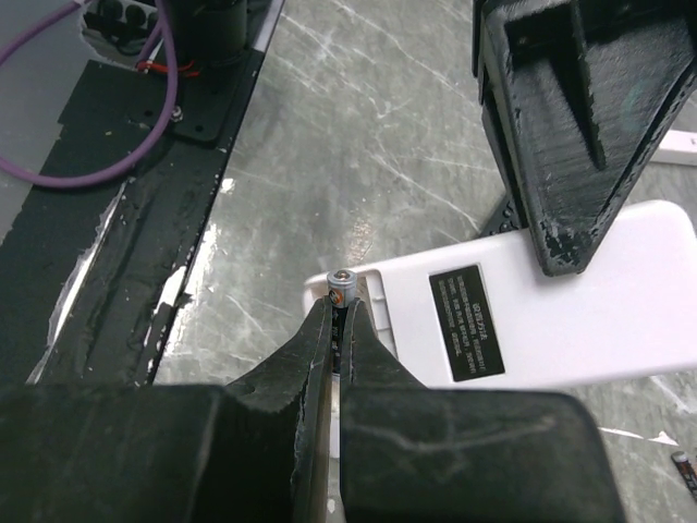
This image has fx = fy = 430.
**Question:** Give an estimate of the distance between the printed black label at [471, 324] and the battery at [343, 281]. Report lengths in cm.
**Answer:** 4.5 cm

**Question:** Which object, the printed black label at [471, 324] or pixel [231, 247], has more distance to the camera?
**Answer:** pixel [231, 247]

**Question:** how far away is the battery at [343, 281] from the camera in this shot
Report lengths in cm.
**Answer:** 14.1 cm

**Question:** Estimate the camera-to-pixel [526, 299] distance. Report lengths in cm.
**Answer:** 13.9 cm

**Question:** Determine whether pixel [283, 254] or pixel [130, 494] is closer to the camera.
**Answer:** pixel [130, 494]

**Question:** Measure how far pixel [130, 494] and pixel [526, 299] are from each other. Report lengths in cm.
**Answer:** 13.1 cm

